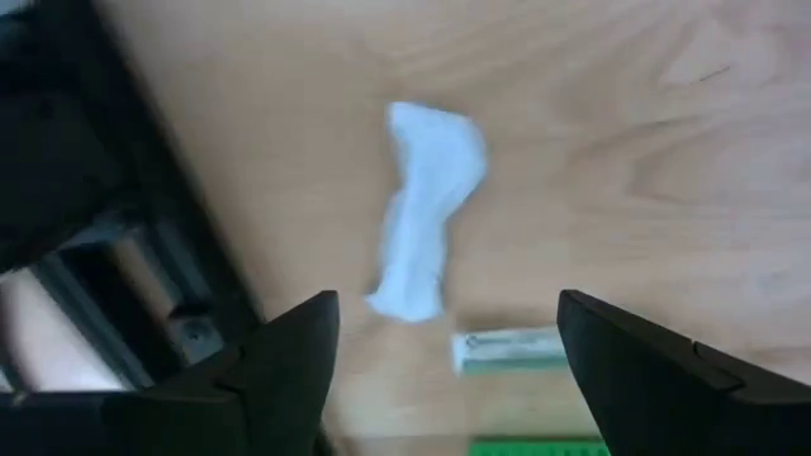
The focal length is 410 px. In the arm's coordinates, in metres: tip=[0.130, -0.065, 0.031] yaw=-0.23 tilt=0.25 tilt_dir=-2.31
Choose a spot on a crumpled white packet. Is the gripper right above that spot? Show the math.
Crumpled white packet: pixel (425, 208)
Where the gripper would land: (451, 233)
Gap right in the picture ~ -0.009 m
Gap up in the picture ~ 0.011 m
Picture right, in the arm's axes = (cos(yaw), sin(yaw)) = (cos(-0.23), sin(-0.23)) = (0.974, -0.228)
Picture up, in the arm's axes = (-sin(yaw), cos(yaw)) = (0.228, 0.974)
Move = gap right * picture right + gap up * picture up = -0.009 * (0.974, -0.228) + 0.011 * (0.228, 0.974) = (-0.006, 0.013) m
New position = tip + move = (0.130, -0.065) + (-0.006, 0.013) = (0.124, -0.052) m
Distance to move = sqrt((-0.006)**2 + 0.013**2) = 0.014 m
Lined up (within 0.02 m)? 0.014 < 0.02, so yes
